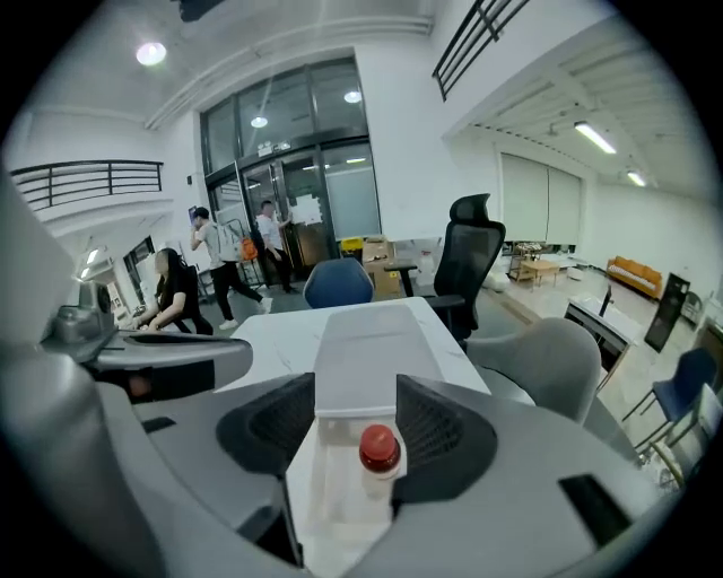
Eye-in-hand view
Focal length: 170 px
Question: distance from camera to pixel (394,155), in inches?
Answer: 85.7

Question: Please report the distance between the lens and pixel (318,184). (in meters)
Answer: 2.628

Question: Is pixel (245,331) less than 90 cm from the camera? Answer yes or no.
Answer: Yes

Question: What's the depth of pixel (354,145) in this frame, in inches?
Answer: 92.9

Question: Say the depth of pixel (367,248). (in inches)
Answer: 98.6

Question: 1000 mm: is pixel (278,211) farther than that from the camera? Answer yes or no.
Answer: Yes

